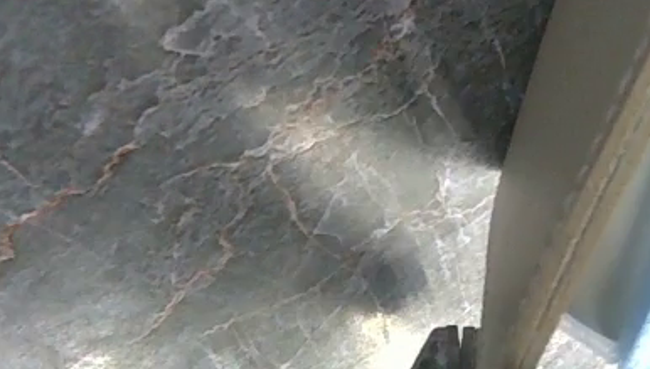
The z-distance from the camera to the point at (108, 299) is 4.7 inches.
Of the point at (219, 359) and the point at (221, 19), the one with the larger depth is the point at (219, 359).
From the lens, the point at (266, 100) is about 4.5 inches away.
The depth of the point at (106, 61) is 4.0 inches.
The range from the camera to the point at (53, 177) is 4.2 inches.
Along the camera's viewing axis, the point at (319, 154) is 4.8 inches out.
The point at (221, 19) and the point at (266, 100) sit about 0.5 inches from each other.
